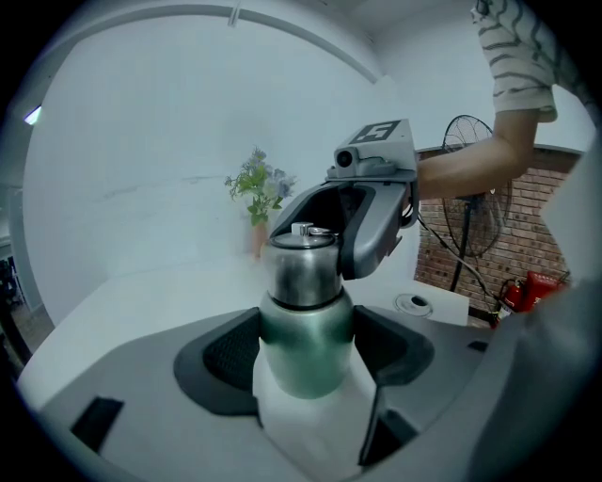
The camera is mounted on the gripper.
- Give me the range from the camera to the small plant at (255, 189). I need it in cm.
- Looks like 35.8 centimeters.
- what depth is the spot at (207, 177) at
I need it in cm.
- Depth: 41.3 centimeters.
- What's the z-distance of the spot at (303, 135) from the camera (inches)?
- Roughly 22.8 inches from the viewpoint.
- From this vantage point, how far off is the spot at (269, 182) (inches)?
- I'd estimate 11.9 inches.
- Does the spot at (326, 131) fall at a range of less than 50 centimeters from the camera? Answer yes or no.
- No.
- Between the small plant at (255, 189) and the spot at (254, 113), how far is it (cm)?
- Somewhere around 39.7 centimeters.
